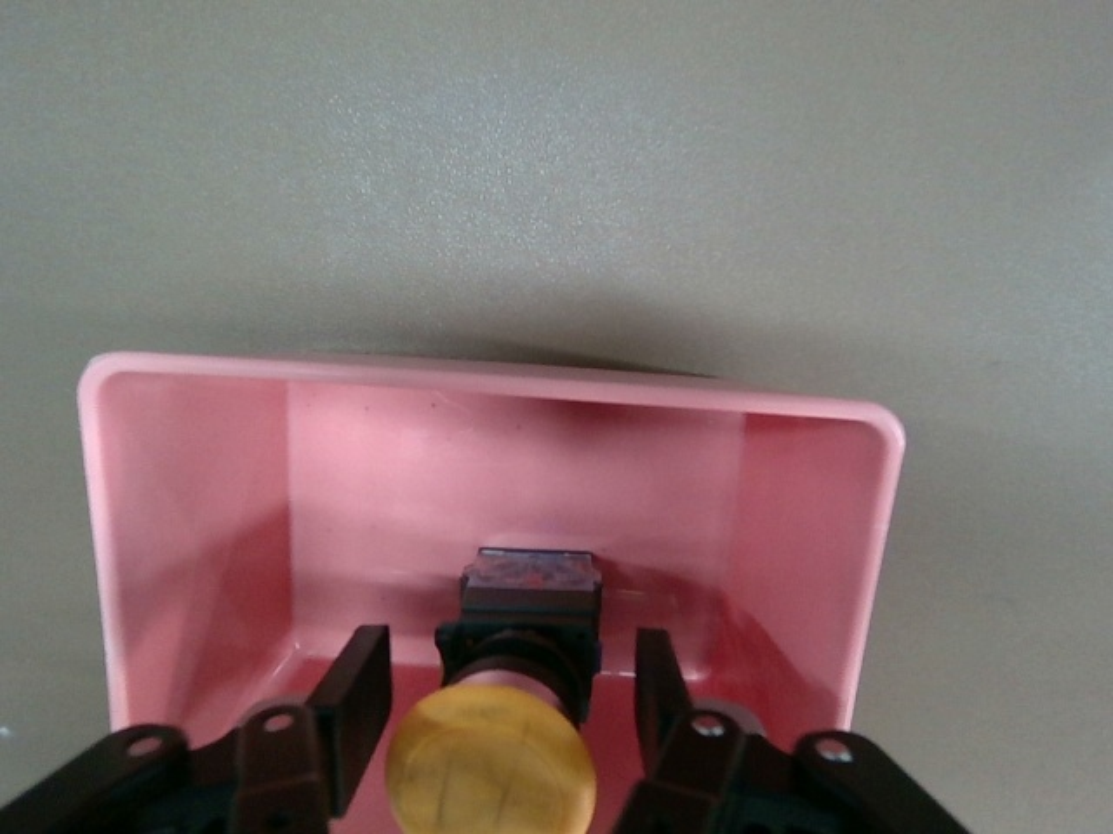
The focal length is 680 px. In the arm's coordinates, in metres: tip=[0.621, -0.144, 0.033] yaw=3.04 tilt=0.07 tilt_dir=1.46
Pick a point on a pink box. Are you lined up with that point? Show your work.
Pink box: at (284, 503)
Spot straight below the gripper: (516, 664)
Error right in the image ≈ -0.066 m
Error up in the image ≈ 0.034 m
Image right, in the arm's axes = (cos(yaw), sin(yaw)) = (cos(3.04), sin(3.04)) = (-0.995, 0.101)
Image up, in the arm's axes = (-sin(yaw), cos(yaw)) = (-0.101, -0.995)
Move = error right × image right + error up × image up = -0.066 × (-0.995, 0.101) + 0.034 × (-0.101, -0.995) = (0.062, -0.040) m
New position = tip + move = (0.621, -0.144) + (0.062, -0.040) = (0.683, -0.184) m
Length of the move = √(0.062² + (-0.040)²) = 0.074 m
Lined up (within 0.02 m)? 0.074 ≥ 0.02, so no
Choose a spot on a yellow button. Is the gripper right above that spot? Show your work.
Yellow button: at (484, 756)
Spot straight below the gripper: (516, 664)
Error right in the image ≈ -0.003 m
Error up in the image ≈ 0.011 m (measured parallel to the ground, though from here the point appears below the landing spot)
Image right, in the arm's axes = (cos(yaw), sin(yaw)) = (cos(3.04), sin(3.04)) = (-0.995, 0.101)
Image up, in the arm's axes = (-sin(yaw), cos(yaw)) = (-0.101, -0.995)
Move = error right × image right + error up × image up = -0.003 × (-0.995, 0.101) + 0.011 × (-0.101, -0.995) = (0.002, -0.011) m
New position = tip + move = (0.621, -0.144) + (0.002, -0.011) = (0.623, -0.155) m
Length of the move = √(0.002² + (-0.011)²) = 0.011 m
Lined up (within 0.02 m)? 0.011 < 0.02, so yes
